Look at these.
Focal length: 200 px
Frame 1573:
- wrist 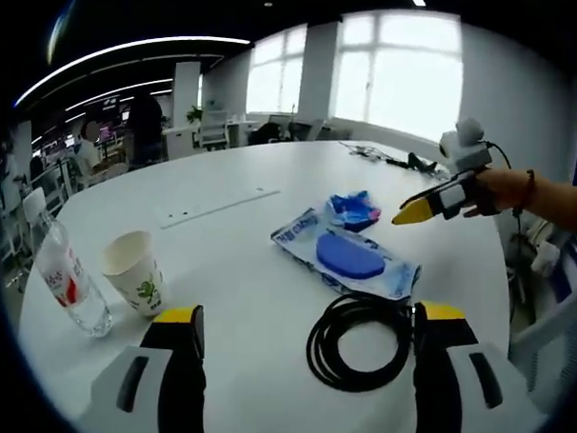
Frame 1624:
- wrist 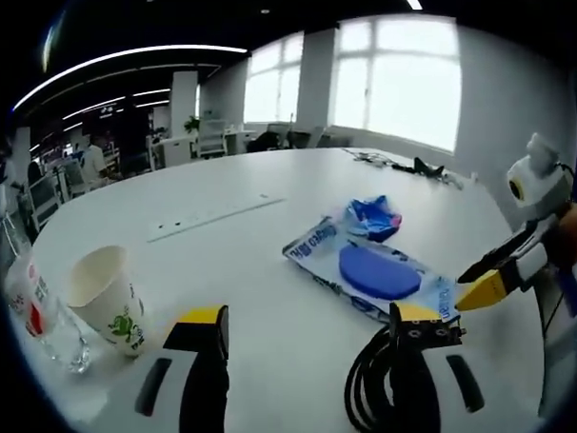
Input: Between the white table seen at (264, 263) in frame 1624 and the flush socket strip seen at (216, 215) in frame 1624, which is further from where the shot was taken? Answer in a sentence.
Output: Comparing how far the flush socket strip seen at (216, 215) in frame 1624 and the white table seen at (264, 263) in frame 1624 are from the camera, the farther is the flush socket strip.
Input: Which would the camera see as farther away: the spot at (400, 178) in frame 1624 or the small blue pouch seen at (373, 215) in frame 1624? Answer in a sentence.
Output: Comparing the small blue pouch seen at (373, 215) in frame 1624 and the spot at (400, 178) in frame 1624, the more distant object is the spot at (400, 178) in frame 1624.
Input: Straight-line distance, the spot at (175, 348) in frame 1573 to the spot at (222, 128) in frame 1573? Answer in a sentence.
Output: The real-world distance between the spot at (175, 348) in frame 1573 and the spot at (222, 128) in frame 1573 is approximately 131.7 inches.
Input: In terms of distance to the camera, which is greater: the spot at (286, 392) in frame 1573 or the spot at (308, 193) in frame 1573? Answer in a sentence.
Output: Depth comparison of the spot at (286, 392) in frame 1573 and the spot at (308, 193) in frame 1573: the farther is the spot at (308, 193) in frame 1573.
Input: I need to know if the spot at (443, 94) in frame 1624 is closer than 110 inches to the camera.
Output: Yes
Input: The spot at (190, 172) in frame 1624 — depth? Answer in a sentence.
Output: The spot at (190, 172) in frame 1624 is at a depth of 25.1 inches.
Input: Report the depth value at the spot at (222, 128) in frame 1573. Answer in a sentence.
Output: The depth of the spot at (222, 128) in frame 1573 is 114.1 inches.
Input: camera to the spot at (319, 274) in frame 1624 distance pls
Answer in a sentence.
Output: The camera is separated from the spot at (319, 274) in frame 1624 by 8.5 inches.
